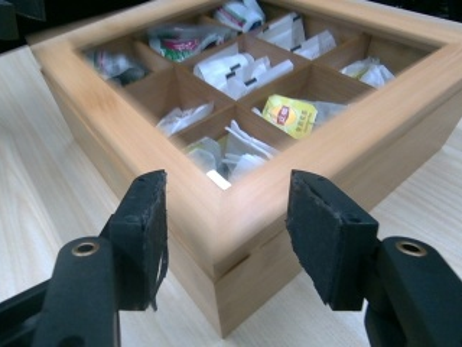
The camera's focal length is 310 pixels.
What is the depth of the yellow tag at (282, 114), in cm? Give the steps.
Real size ≈ 3.1 cm
Opposite edges: (264, 108), (312, 124)
Size in pixels = √((312 − 264)² + (124 − 108)²) = 51 px
Depth = focal length × real size / size in pixels = 310 × 3.1 / 51 = 18.8 cm
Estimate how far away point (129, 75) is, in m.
0.231
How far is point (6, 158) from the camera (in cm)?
29.6
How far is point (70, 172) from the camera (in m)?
0.275
